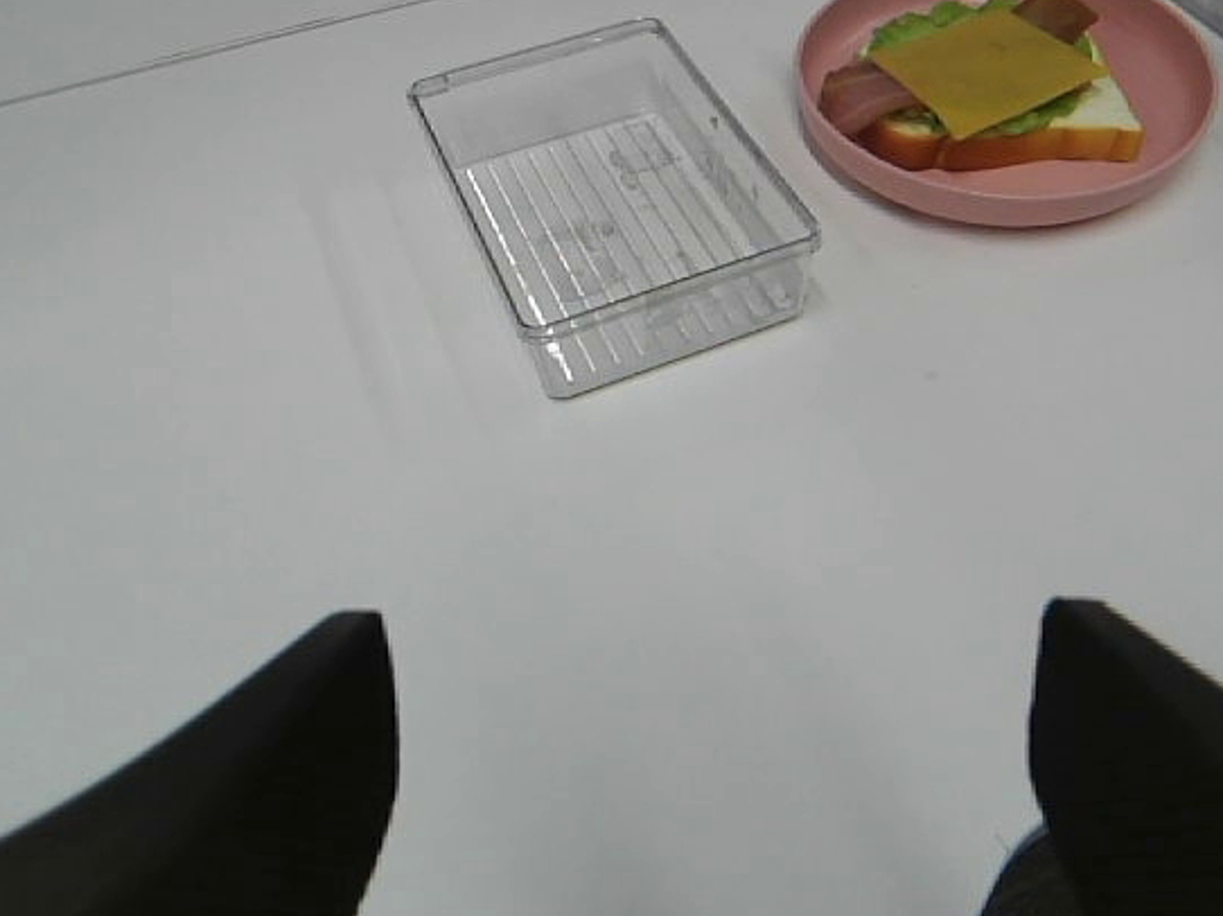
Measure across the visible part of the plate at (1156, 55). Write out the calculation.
True size: about 20.3 cm
Edges: (799, 91), (1217, 91)
Apparent size = 1217 - 799 = 418 px
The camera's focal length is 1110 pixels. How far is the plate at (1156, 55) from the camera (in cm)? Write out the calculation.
Depth = focal length * true size / apparent size = 1110 * 20.3 / 418 = 53.9 cm
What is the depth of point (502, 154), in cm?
58.4
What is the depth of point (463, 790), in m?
0.36
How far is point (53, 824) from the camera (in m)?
0.08
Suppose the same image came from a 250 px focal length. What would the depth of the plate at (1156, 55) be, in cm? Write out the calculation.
Depth = focal length * true size / apparent size = 250 * 20.3 / 418 = 12.1 cm
